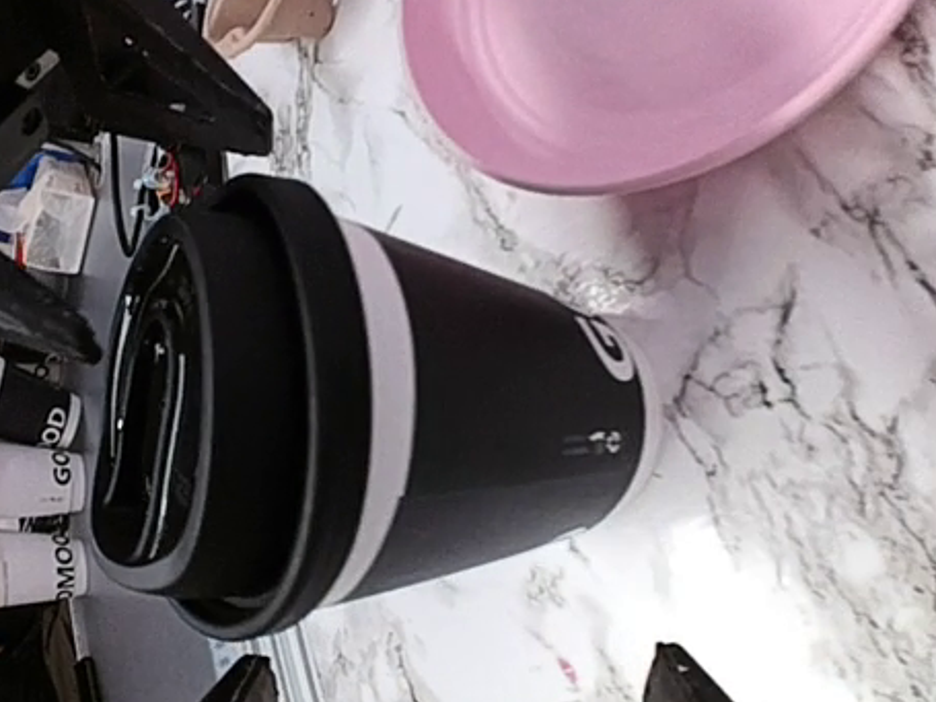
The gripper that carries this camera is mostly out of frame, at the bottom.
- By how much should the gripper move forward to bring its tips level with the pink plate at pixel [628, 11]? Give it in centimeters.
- Along the tool axis, the pink plate sits beyond the tool tip by 15.6 centimetres.
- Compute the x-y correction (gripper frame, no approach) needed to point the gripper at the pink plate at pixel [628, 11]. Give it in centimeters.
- The sideways and vertical offset from the gripper's axis to the pink plate at pixel [628, 11] is 5.2 centimetres to the right and 8.9 centimetres up.
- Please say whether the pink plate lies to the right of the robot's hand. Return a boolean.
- True
